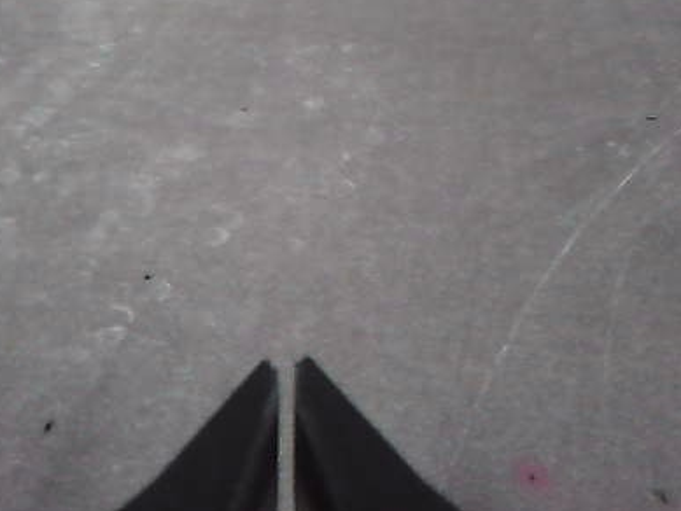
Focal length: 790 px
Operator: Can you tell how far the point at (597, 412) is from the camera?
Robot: Approximately 27.7 centimeters.
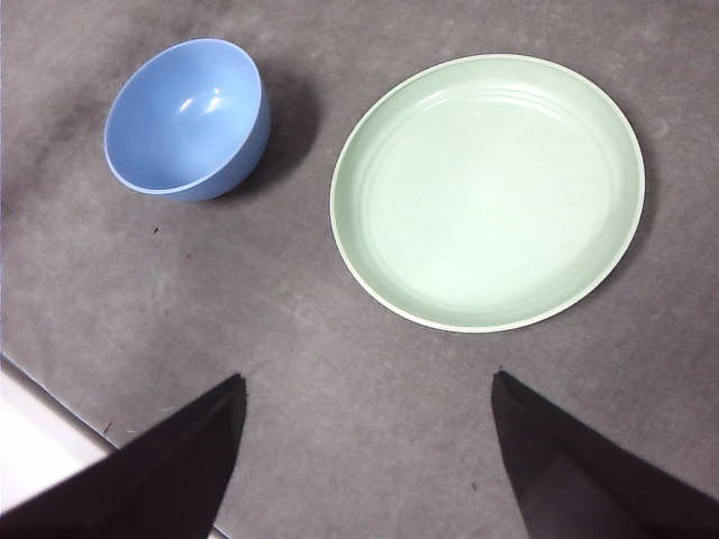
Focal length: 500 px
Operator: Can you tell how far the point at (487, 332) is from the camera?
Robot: Approximately 32.5 centimeters.
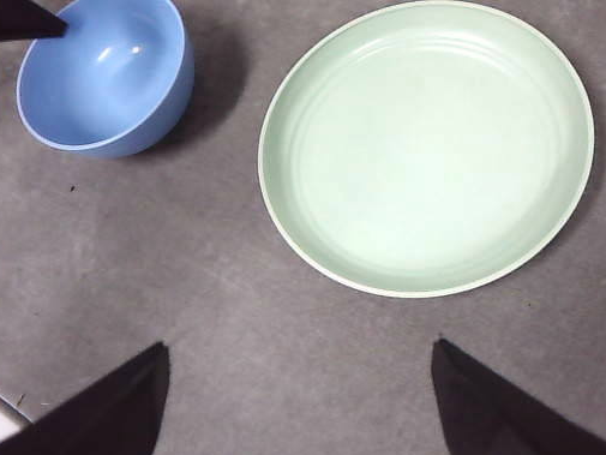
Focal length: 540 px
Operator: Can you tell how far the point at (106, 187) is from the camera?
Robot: Approximately 41.7 centimeters.
